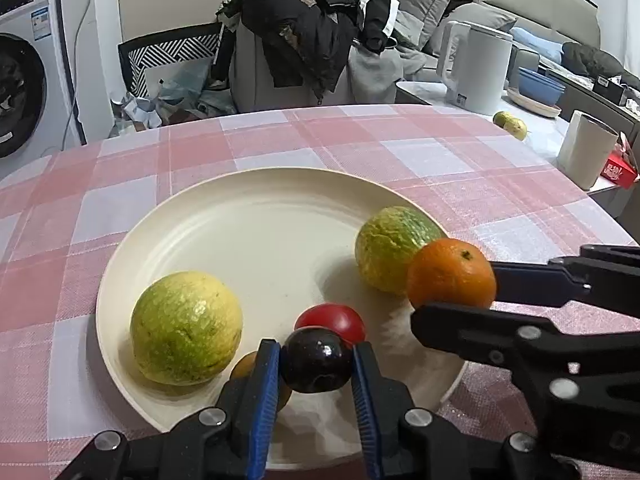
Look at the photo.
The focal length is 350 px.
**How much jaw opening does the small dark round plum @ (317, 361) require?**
2.5 cm, roughly.

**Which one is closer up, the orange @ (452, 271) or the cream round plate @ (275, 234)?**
It looks like the orange is nearer.

